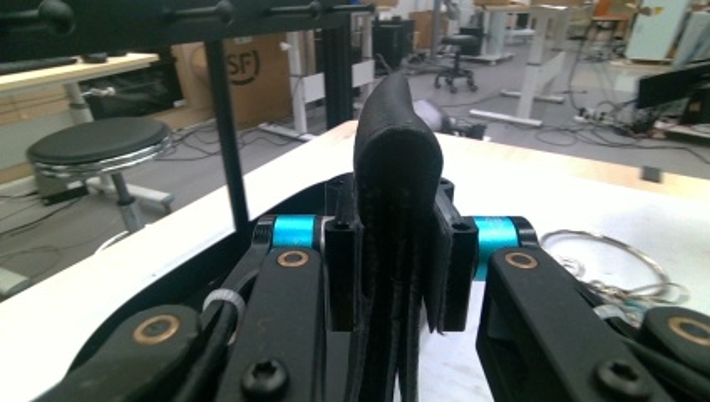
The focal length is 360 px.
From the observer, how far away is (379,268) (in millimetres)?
91

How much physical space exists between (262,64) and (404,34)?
7.404 feet

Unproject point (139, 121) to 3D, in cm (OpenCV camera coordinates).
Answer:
(-60.4, -22.3, 101.3)

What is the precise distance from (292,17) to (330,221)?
19.1cm

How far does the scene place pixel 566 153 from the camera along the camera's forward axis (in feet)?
6.659

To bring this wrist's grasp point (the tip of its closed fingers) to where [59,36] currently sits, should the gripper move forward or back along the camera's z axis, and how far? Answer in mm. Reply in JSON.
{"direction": "forward", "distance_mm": 25}

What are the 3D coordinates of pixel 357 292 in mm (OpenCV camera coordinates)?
(1, 22, 86)

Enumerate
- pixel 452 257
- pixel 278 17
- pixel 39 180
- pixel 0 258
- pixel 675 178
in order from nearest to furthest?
pixel 452 257
pixel 278 17
pixel 675 178
pixel 0 258
pixel 39 180

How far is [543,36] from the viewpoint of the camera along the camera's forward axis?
7.295 ft

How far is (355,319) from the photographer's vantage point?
0.290 ft

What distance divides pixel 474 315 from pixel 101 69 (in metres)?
1.390

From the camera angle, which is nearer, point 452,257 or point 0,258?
point 452,257

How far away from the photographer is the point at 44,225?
1496 mm

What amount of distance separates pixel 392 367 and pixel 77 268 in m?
0.341

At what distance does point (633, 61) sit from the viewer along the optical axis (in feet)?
13.060

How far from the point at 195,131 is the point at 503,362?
8.816 feet

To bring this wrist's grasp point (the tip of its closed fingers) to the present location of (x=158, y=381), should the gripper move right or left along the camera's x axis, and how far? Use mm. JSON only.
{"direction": "left", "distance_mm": 37}

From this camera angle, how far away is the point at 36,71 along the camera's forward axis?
3.599 ft

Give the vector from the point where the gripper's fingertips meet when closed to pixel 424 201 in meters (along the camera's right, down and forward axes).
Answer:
(0.006, -0.002, -0.026)

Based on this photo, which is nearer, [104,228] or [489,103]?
[104,228]

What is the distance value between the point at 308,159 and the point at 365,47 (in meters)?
2.335

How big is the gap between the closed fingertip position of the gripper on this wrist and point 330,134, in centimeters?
51.1

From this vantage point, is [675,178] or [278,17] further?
[675,178]

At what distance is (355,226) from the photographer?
8.3 centimetres

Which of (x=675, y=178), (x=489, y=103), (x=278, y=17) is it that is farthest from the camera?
(x=489, y=103)

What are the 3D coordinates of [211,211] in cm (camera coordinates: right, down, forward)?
(-15.6, 1.2, 39.4)

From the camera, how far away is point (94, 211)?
5.199 feet
